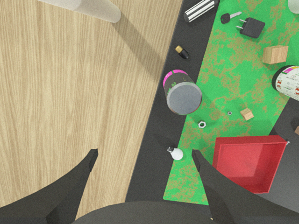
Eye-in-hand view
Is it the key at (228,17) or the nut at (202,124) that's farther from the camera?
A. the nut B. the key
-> A. the nut
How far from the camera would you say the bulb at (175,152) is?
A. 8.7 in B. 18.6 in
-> B. 18.6 in
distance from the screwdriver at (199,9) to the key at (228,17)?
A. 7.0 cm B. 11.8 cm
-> A. 7.0 cm
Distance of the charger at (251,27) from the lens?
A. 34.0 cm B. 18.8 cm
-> A. 34.0 cm
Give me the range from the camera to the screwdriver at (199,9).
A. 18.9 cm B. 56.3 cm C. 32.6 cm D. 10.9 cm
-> C. 32.6 cm
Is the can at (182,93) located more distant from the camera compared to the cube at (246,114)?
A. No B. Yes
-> A. No
